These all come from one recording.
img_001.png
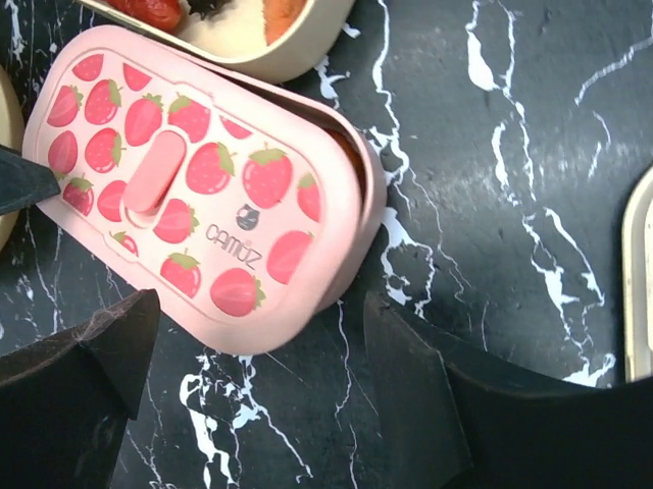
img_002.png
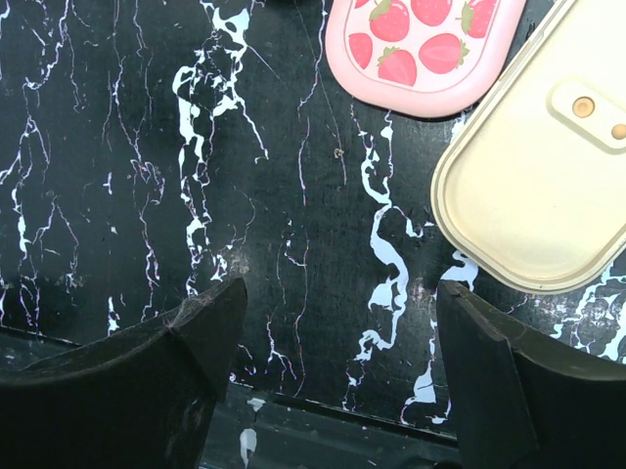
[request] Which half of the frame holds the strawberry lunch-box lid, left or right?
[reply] right
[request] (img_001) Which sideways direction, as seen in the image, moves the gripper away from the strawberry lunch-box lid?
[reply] right
